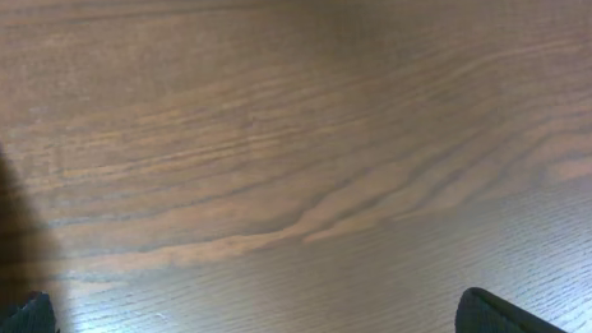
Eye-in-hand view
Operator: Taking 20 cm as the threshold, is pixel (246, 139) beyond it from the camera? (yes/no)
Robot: Yes
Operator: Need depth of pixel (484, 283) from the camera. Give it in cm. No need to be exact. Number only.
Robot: 37
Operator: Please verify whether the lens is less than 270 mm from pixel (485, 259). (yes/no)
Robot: No
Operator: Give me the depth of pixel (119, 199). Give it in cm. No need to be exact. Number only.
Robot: 29
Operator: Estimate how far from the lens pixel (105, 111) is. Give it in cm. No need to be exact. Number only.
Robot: 29
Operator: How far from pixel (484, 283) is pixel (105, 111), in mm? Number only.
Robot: 344
